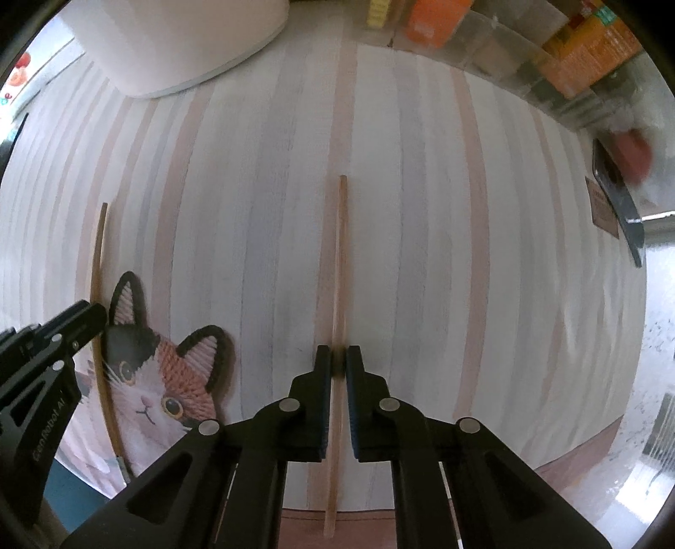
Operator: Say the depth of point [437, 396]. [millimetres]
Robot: Looks like 138 millimetres.
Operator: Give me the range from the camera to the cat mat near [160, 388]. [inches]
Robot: Around 4.9 inches.
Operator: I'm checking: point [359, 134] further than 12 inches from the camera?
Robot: nope
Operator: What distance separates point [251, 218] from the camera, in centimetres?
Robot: 13.0 centimetres or so.
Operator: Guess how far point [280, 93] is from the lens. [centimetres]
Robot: Maybe 13.1 centimetres.
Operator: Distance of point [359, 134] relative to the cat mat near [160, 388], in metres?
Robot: About 0.195 metres.
